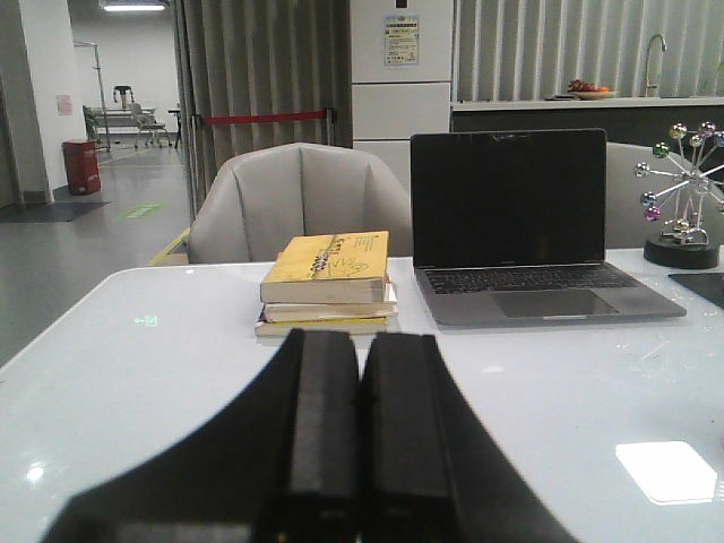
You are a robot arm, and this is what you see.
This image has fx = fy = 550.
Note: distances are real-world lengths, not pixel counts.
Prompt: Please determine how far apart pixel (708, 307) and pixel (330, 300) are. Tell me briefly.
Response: Roughly 47.9 cm.

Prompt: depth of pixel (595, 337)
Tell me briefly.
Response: Depth: 62.7 cm.

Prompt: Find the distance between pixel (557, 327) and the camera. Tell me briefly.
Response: About 65.5 cm.

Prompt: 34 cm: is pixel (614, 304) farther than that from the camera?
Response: Yes.

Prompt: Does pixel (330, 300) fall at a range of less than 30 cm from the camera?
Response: No.

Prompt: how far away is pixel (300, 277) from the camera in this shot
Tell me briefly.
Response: 64.9 cm.

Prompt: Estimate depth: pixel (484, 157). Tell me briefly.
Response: About 83.5 cm from the camera.

